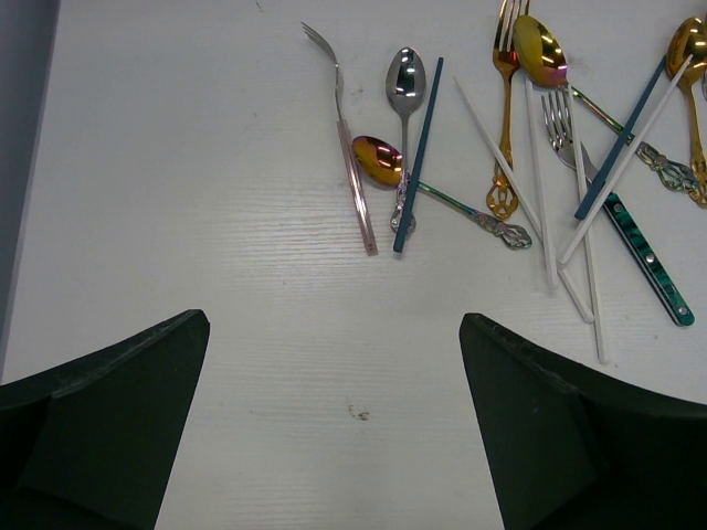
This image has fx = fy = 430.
How much distance separates the camera from pixel (442,114)? (Unit: centimeters) Number only.
37.0
How far does pixel (194,449) sit from pixel (190,253)? (Unit: centimeters) Number only.
15.2
Could you check which is nearer to the camera, pixel (230,106) or pixel (194,449)?
pixel (194,449)
Quick one: depth of pixel (602,81)? (Unit: centimeters) Number only.
37.2
Please report the distance between the lens and pixel (591,395). (Unit: centimeters) Number only.
7.6
